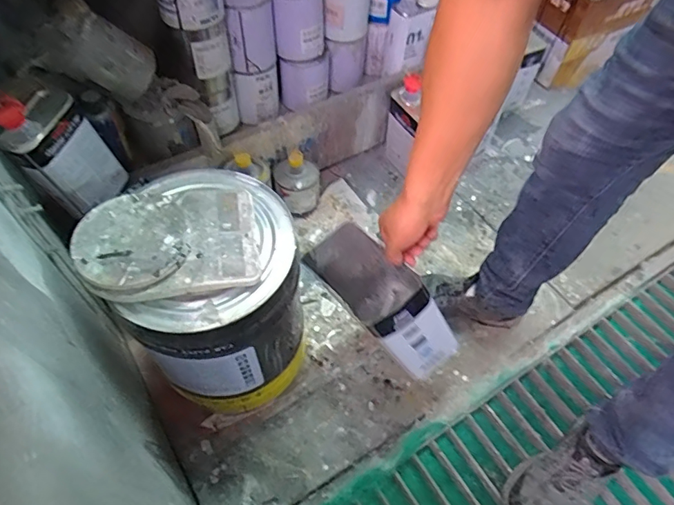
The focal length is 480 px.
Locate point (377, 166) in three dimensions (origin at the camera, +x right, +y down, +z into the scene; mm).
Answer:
(111, -236, 1310)

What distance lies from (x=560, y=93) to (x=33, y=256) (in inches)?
58.44

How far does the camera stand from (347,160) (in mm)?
1329

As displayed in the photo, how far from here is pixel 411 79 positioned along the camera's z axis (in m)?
1.141

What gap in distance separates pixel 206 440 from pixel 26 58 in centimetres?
73.4

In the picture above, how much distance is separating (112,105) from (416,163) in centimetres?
69.3

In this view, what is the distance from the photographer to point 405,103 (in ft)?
3.789

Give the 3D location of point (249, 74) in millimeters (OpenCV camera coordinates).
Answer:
(-188, -384, 1036)

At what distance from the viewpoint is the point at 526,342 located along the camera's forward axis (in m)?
0.993

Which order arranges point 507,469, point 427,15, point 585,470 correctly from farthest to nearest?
point 427,15, point 507,469, point 585,470

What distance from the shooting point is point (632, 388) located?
0.722 meters

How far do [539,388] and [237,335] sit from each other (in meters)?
0.670

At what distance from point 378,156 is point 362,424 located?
734 mm

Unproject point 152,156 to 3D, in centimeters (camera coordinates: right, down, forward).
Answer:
(-39.2, -20.5, 102.3)

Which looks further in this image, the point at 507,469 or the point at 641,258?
the point at 641,258

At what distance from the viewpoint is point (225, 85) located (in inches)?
39.91

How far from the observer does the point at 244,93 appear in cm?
106.3

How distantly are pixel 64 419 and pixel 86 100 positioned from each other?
26.96 inches

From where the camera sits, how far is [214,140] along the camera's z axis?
982 millimetres

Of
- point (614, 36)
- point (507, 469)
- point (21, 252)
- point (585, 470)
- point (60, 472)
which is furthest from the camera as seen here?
point (614, 36)

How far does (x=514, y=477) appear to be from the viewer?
824 millimetres

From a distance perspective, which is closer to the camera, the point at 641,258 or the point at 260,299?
the point at 260,299

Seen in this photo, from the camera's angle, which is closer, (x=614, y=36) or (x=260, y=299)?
(x=260, y=299)
